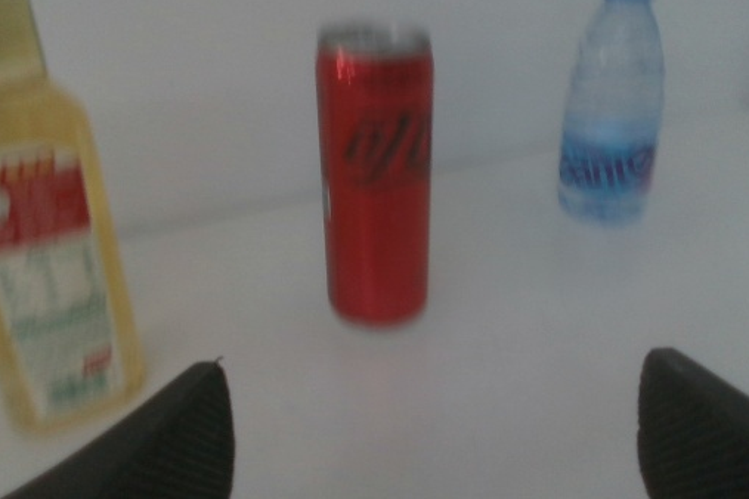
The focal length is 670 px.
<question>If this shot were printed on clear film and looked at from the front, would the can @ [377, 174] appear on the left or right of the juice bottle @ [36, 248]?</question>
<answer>Right.</answer>
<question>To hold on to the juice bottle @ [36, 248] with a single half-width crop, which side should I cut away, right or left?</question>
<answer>Right.</answer>
